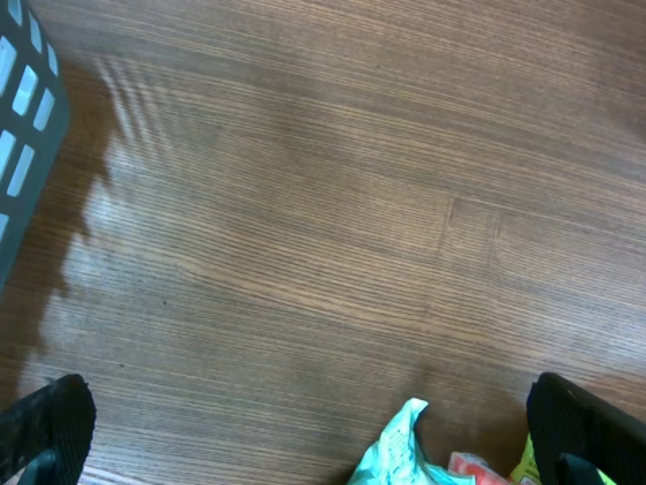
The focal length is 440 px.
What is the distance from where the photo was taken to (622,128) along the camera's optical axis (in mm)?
326

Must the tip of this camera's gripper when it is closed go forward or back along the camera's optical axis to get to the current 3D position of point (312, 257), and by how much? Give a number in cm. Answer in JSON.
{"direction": "forward", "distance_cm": 19.0}

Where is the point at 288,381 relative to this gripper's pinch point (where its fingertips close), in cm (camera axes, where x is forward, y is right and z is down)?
(18.0, -1.9, 5.4)

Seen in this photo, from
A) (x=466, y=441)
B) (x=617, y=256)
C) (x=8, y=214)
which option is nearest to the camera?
(x=8, y=214)

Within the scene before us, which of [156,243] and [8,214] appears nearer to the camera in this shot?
[8,214]

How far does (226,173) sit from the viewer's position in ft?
0.927

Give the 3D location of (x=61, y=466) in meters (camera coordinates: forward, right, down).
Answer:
(0.083, -0.051, 0.044)

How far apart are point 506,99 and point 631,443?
0.296 meters

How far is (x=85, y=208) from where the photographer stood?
268 mm

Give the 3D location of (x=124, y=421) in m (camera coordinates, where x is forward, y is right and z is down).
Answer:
(0.259, -0.120, 0.108)

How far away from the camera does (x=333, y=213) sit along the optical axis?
0.950 feet

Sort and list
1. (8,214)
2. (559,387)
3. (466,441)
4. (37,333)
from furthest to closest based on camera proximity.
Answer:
(466,441)
(37,333)
(8,214)
(559,387)

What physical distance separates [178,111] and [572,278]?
11.52 inches

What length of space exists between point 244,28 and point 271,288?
0.577 ft

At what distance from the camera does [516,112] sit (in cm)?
31.6

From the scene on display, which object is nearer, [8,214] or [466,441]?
[8,214]

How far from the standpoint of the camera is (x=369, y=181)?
0.969ft

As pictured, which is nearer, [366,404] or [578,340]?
[366,404]

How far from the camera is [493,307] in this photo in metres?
0.299

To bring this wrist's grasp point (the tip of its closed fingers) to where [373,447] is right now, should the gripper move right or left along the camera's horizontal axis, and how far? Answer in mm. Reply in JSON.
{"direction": "right", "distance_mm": 34}

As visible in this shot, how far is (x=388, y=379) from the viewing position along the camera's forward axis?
28.4 centimetres

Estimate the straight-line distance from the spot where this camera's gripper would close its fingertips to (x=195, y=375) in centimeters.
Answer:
19.4

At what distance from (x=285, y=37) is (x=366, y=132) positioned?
0.281 feet

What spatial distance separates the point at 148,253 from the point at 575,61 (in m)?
0.334

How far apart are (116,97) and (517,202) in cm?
27.9

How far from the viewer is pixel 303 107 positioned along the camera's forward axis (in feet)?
0.965

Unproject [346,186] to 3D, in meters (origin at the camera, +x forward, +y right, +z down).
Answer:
(0.293, 0.015, -0.037)
